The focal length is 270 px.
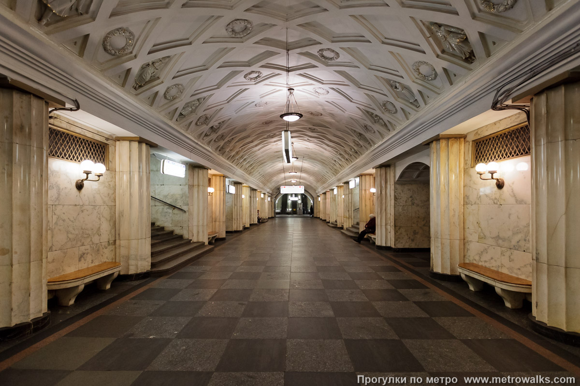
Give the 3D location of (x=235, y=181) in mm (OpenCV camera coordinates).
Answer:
(-3289, -716, 16328)

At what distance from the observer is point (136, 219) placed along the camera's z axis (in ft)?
19.9

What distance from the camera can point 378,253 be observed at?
9.38 metres

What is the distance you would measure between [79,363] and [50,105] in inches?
137

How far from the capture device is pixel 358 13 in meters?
4.38

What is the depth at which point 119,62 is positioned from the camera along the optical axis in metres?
4.44

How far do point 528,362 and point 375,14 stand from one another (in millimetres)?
5063

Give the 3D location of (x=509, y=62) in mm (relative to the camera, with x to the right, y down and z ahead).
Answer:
(2988, -1772, 3672)

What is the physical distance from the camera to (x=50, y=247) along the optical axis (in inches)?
180

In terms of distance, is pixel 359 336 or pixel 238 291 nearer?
pixel 359 336

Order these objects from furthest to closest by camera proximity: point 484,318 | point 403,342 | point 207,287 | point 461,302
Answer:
point 207,287
point 461,302
point 484,318
point 403,342

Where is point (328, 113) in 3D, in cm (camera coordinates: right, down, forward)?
(143, -295, 1002)

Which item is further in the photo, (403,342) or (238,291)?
(238,291)

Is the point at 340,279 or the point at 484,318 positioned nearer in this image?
the point at 484,318

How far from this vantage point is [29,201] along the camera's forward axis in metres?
3.48

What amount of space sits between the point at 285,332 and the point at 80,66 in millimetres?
4732

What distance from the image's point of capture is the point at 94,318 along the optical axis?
396 centimetres

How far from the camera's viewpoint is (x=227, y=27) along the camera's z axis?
15.9 ft

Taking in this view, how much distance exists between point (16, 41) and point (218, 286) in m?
4.67

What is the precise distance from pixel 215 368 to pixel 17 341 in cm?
258

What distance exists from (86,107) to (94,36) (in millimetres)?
1066

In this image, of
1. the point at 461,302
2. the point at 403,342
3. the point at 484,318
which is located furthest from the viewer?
the point at 461,302

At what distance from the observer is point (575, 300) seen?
3191mm
